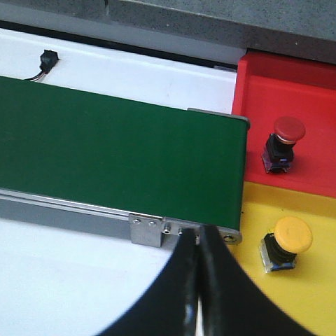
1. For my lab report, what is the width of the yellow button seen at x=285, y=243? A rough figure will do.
0.04 m.
